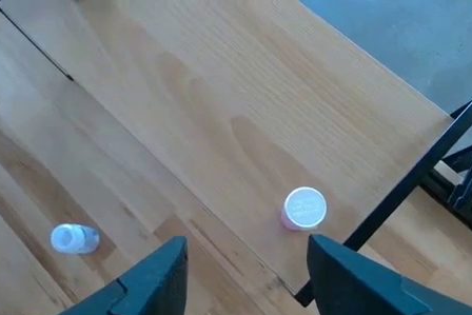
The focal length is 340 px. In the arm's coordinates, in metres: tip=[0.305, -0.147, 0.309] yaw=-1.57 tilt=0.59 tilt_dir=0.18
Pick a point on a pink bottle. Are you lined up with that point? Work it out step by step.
Pink bottle: pixel (303, 210)
Spot straight below the gripper: (258, 258)
Offset right in the image ≈ 0.030 m
Offset up in the image ≈ 0.029 m
Image right, in the arm's axes = (cos(yaw), sin(yaw)) = (cos(-1.57), sin(-1.57)) = (0.001, -1.000)
Image up, in the arm's axes = (-sin(yaw), cos(yaw)) = (1.000, 0.001)
Move = offset right · image right + offset up · image up = 0.030 · (0.001, -1.000) + 0.029 · (1.000, 0.001) = (0.029, -0.030) m
New position = tip + move = (0.305, -0.147) + (0.029, -0.030) = (0.334, -0.177) m
Distance to move = √(0.029² + (-0.030)²) = 0.042 m
Lined up (within 0.02 m)? 0.042 ≥ 0.02, so no
